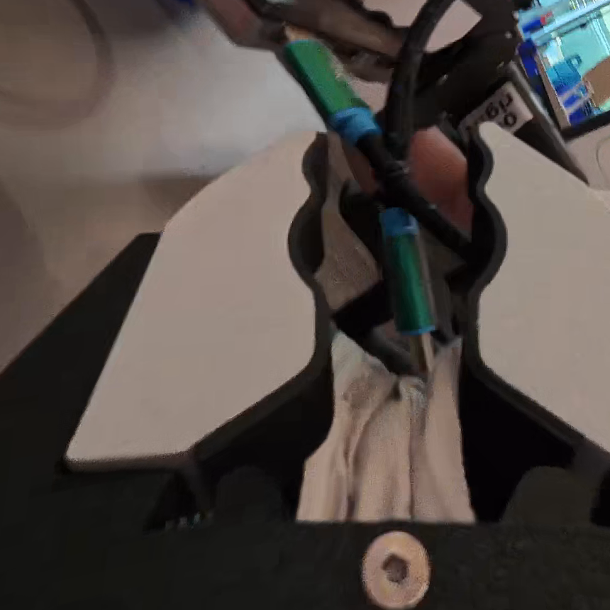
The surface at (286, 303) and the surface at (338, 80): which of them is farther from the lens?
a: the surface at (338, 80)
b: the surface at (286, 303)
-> a
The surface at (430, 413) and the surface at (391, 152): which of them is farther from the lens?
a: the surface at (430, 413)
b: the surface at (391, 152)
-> a
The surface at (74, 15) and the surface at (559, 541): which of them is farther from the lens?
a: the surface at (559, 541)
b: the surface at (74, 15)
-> b
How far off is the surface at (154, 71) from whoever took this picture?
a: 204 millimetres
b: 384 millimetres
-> b
